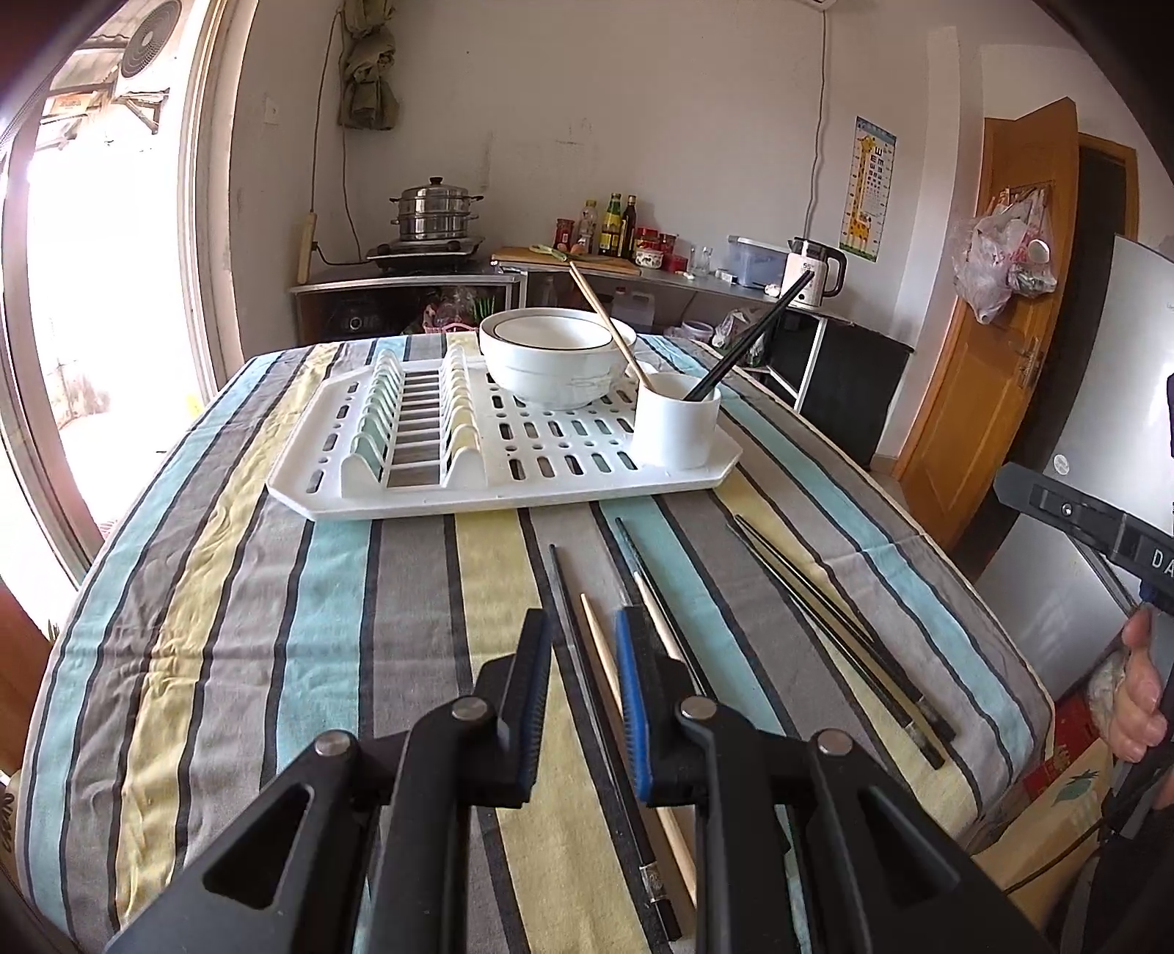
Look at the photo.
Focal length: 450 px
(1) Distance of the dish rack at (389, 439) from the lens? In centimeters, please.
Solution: 36.1
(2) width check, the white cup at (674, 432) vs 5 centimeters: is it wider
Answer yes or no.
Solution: yes
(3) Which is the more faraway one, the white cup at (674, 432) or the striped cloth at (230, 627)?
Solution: white cup
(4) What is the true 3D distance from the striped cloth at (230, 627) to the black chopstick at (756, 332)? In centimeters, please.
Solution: 43.9
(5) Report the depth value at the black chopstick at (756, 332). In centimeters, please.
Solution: 34.3
